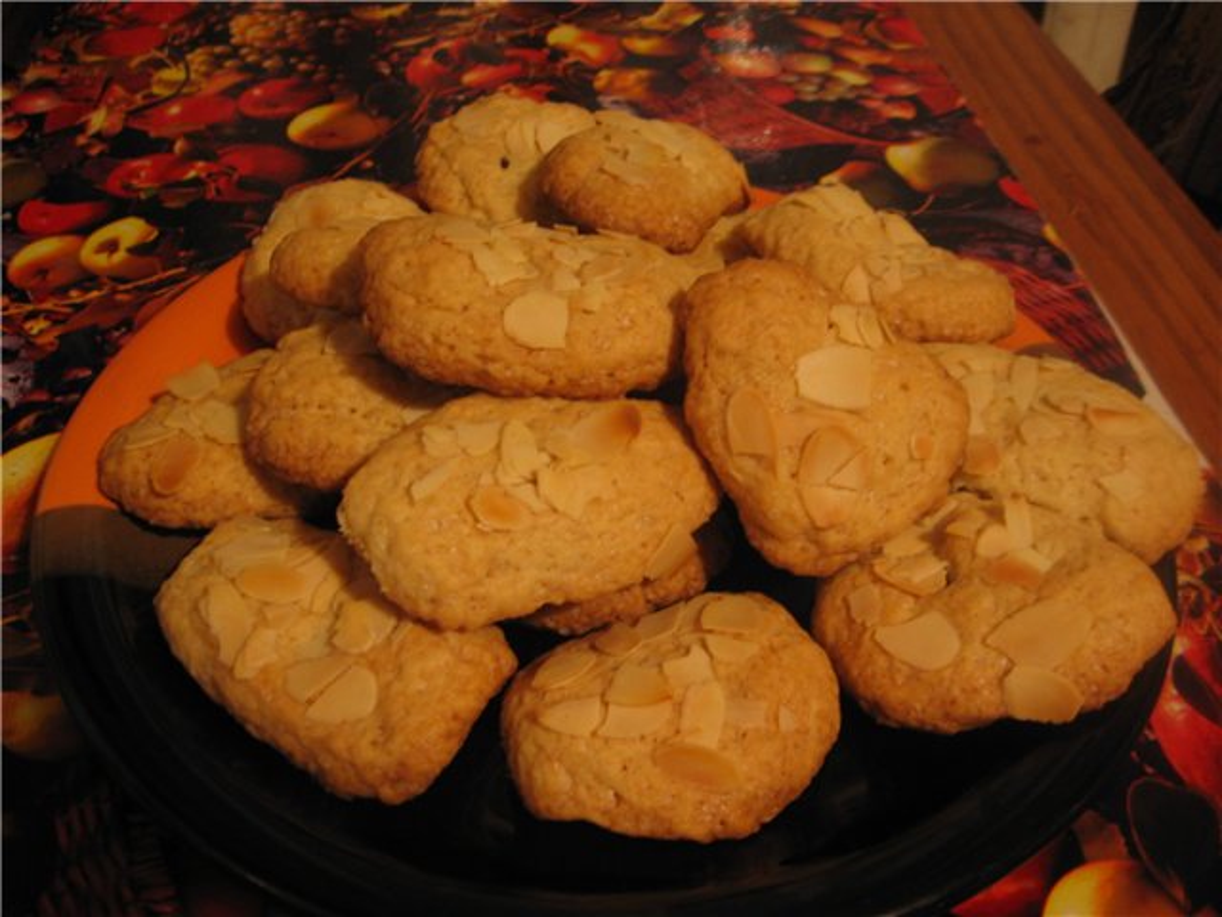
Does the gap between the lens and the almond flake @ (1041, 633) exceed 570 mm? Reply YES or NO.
NO
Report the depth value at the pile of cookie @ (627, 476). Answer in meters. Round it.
0.32 m from the camera.
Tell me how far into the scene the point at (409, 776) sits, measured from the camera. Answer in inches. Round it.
It's roughly 12 in from the lens.
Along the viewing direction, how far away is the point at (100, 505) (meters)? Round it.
It's roughly 0.36 m from the lens.
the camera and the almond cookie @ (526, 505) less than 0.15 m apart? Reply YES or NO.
NO
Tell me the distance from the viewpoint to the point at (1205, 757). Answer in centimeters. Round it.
That's 35 cm.
